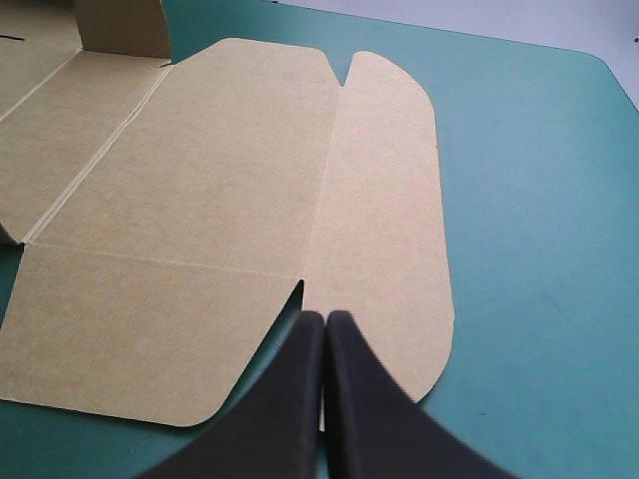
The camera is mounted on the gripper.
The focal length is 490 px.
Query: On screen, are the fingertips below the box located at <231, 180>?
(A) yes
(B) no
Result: (A)
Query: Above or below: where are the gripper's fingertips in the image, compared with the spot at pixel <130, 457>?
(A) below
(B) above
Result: (B)
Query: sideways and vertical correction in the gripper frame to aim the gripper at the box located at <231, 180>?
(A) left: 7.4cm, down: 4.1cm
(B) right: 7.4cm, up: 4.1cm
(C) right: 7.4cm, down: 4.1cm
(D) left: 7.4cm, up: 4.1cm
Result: (A)
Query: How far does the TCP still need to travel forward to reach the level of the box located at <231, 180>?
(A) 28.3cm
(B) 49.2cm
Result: (A)
